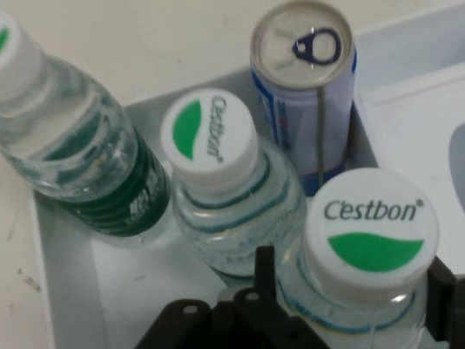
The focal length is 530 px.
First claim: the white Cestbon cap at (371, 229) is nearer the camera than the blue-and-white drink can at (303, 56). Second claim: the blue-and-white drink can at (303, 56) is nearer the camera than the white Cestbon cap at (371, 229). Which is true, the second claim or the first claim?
the first claim
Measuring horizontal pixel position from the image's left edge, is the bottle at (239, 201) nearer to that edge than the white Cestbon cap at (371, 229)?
yes
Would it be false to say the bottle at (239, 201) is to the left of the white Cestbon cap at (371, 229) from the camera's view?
no
